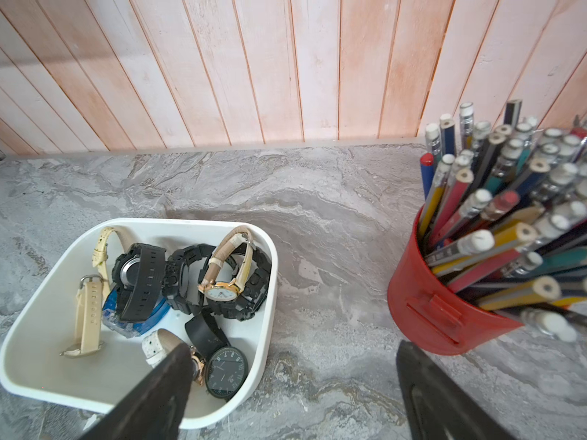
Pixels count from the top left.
What's the camera's distance to point (43, 47)? Use millimeters. -> 383 mm.
What's the camera's distance to the red cup located at (427, 305)? Use millimeters. -> 178 mm.
What's the camera's distance to point (547, 351)? Use millimeters. -> 224 mm.
What's the camera's distance to point (429, 334)? Use millimeters. -> 207 mm.
What's the camera's distance to point (443, 322)? Use millimeters. -> 177 mm.
